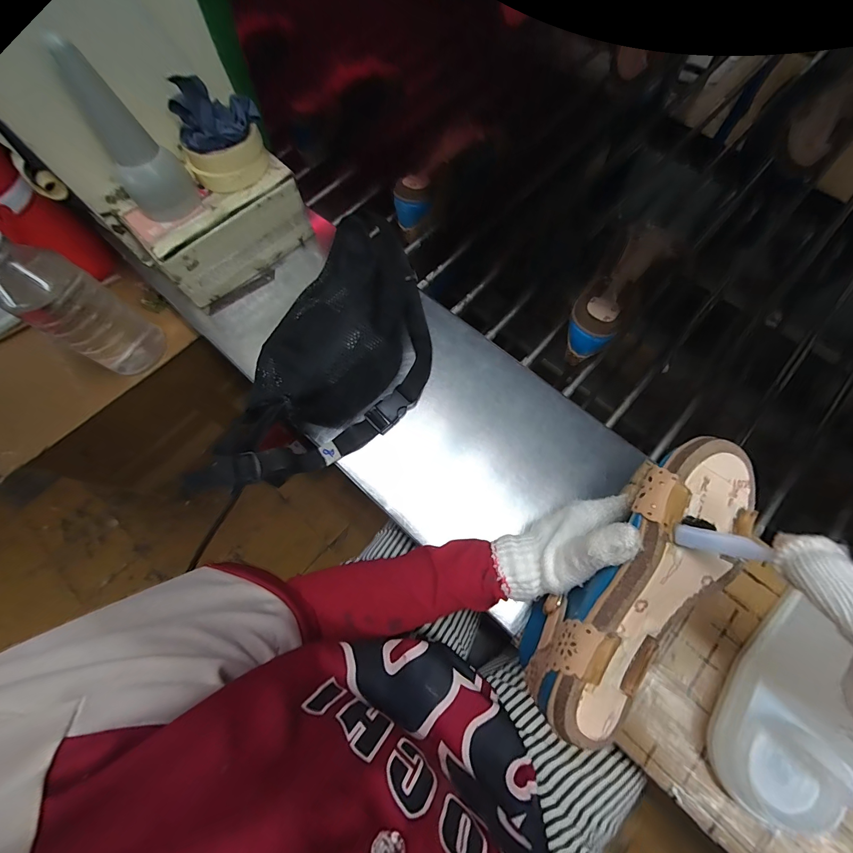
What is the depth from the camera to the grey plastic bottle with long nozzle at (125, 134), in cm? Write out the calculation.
Edge pixels: (47, 34), (184, 218)
Physical size across the view: about 23.3 cm
Size in pixels = sqrt((184 - 47)^2 + (218 - 34)^2) = 229 px
Focal length: about 380 px
Distance = focal length * physical size / size in pixels = 380 * 23.3 / 229 = 38.7 cm
